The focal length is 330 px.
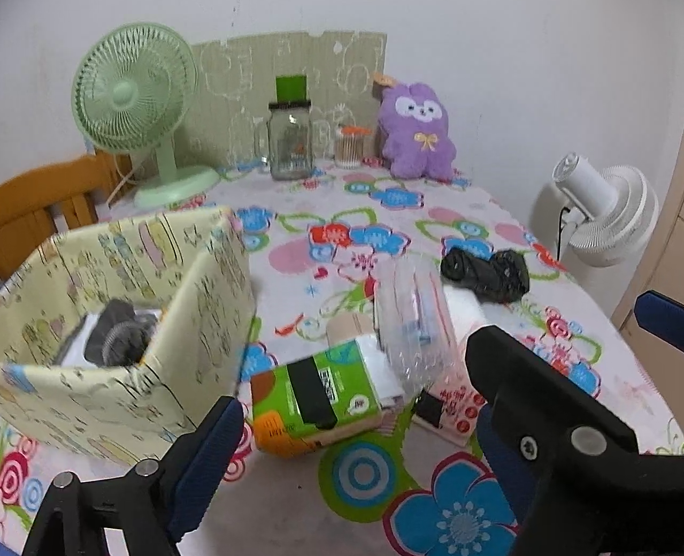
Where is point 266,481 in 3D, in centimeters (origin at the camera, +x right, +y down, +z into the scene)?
(-4.5, 11.5, 15.9)

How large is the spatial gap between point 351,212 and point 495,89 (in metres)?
0.501

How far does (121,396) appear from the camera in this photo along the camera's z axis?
104 mm

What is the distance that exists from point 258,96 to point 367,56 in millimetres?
231

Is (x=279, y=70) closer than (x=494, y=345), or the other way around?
(x=494, y=345)

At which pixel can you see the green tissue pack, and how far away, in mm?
[315, 397], 173 mm

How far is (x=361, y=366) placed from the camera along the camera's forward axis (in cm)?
18.1

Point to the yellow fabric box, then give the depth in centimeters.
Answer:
[104,312], 20.7 centimeters

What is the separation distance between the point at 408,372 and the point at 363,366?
3.6cm

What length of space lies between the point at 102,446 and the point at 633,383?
1.341ft

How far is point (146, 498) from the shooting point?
0.181ft

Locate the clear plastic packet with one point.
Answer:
[416,322]

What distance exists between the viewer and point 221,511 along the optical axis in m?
0.141

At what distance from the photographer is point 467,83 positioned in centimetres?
59.3

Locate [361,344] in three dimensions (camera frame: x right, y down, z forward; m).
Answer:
(0.013, 0.046, 0.226)

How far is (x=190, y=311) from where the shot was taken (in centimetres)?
14.4

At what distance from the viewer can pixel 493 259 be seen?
0.291m

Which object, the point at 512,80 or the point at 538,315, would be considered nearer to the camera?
the point at 538,315

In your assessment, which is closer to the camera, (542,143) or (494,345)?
(494,345)

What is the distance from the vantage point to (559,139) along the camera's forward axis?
2.185ft
